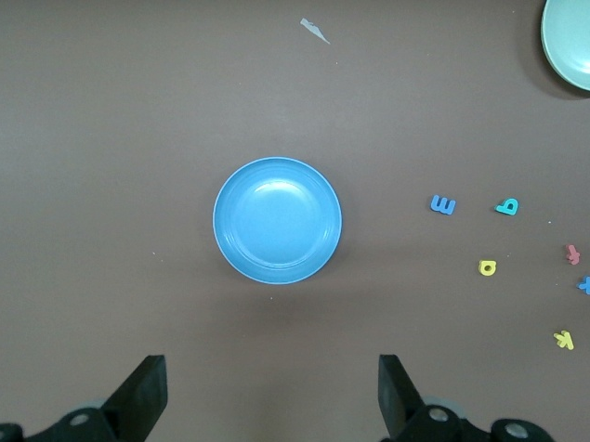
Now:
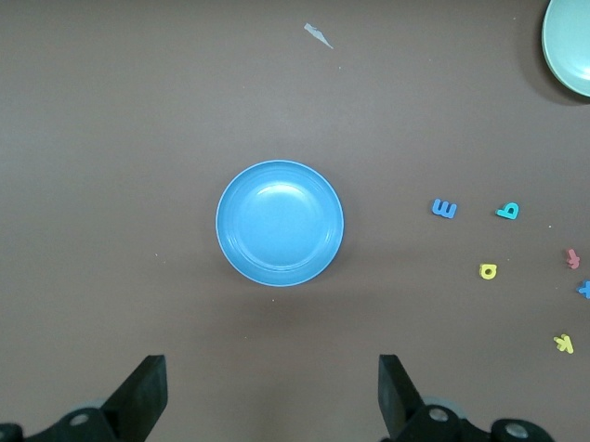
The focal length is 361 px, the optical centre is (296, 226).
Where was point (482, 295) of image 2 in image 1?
[482, 292]
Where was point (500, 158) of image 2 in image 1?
[499, 153]
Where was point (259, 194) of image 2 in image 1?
[256, 191]
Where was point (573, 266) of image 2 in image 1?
[573, 262]
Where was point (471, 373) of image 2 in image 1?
[471, 370]
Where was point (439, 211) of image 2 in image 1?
[437, 207]
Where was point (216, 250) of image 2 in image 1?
[213, 248]
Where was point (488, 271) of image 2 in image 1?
[487, 267]
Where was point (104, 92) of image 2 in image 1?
[99, 89]
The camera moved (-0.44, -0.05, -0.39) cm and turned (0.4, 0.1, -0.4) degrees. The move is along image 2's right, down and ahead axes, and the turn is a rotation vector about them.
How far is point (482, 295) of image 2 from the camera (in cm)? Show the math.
Same point in image 1: (482, 292)
Lens distortion: small
With the camera's turn undone = (482, 292) rotated by (-0.4, -0.1, 0.4) degrees = (481, 296)
Parallax in x = 481 − 482 = -1 px, too small to triangulate
Estimated depth ≈ 59.4 cm
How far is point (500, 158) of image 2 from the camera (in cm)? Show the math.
Same point in image 1: (499, 153)
Lens distortion: small
With the camera's turn undone = (499, 153) rotated by (-0.4, -0.1, 0.4) degrees = (498, 157)
Parallax in x = 498 − 500 = -2 px, too small to triangulate
Estimated depth ≈ 56.3 cm
